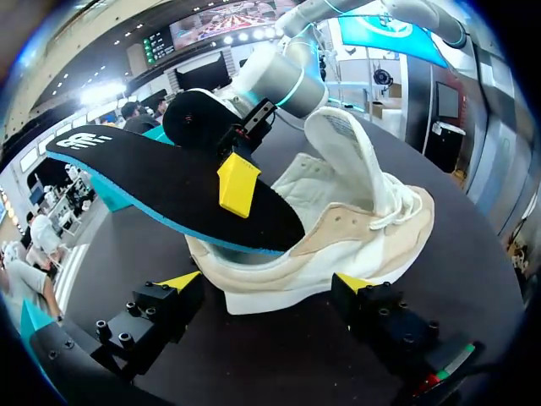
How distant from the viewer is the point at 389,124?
57.30 inches

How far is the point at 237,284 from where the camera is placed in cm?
12.6

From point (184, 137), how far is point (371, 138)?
1.595ft

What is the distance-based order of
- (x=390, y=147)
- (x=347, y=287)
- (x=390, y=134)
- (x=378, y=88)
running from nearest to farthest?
(x=347, y=287)
(x=390, y=147)
(x=390, y=134)
(x=378, y=88)

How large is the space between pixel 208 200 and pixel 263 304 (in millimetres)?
115

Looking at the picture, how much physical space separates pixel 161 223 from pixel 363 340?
37.2 centimetres

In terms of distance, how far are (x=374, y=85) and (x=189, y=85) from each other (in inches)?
220.50

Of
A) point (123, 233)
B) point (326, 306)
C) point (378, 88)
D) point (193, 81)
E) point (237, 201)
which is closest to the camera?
point (237, 201)

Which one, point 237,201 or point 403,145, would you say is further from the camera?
point 403,145

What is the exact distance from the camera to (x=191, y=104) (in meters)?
0.151

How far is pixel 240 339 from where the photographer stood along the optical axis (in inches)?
5.82

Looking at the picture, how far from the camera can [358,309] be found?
0.223ft

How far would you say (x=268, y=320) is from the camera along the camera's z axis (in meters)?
0.160

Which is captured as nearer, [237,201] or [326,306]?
[237,201]

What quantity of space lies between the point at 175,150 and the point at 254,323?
0.178 m

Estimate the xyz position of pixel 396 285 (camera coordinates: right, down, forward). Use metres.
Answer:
(0.147, 0.090, 0.152)

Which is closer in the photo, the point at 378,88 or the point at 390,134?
the point at 390,134

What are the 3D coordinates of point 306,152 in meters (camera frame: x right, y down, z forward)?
(0.092, -0.133, 0.415)

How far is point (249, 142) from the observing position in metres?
0.174

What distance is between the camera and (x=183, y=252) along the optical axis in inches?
9.92

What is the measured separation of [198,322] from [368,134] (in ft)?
1.955

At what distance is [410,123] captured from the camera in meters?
1.269

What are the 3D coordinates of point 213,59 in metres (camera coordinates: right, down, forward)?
(-1.924, -5.152, 4.425)
